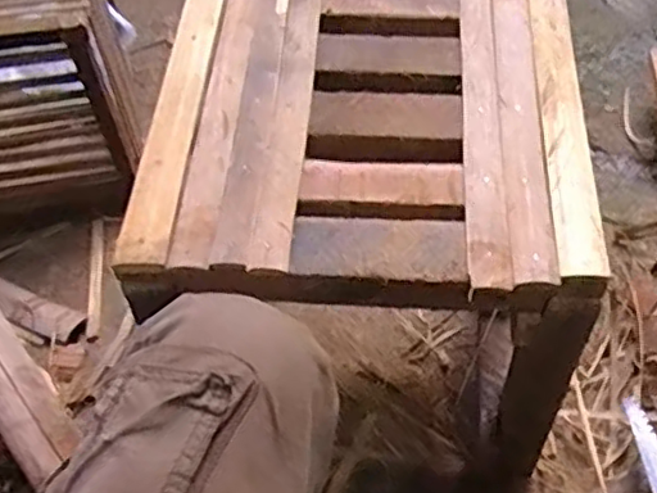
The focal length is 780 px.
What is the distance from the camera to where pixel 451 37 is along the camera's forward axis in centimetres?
73.8

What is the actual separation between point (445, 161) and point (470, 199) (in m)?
0.048

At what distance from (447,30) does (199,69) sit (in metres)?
0.238

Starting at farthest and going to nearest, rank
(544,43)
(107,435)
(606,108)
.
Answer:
(606,108), (544,43), (107,435)

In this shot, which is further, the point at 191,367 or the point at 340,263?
the point at 340,263

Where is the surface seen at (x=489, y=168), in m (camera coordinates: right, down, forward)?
(0.131, -0.063, 0.624)

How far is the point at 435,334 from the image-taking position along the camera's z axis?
3.208 feet

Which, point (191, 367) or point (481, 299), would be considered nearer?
point (191, 367)

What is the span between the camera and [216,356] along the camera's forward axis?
44.9 cm

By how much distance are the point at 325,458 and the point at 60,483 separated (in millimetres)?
151

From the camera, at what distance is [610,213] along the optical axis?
1.084 metres

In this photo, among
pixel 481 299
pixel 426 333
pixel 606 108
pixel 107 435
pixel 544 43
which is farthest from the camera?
pixel 606 108

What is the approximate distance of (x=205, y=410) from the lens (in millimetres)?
429

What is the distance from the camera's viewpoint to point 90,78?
1032mm

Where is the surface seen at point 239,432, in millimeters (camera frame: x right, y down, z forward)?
(-48, 101, 428)

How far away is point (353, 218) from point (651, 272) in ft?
1.859

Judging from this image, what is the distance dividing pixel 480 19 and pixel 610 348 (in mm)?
436

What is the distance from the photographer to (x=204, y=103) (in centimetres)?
68.8

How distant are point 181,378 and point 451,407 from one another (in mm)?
556

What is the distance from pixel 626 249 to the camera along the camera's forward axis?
3.381ft

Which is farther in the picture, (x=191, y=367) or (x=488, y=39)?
(x=488, y=39)

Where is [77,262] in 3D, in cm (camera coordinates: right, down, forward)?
(-33.6, 2.2, 109.1)

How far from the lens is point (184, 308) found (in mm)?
492
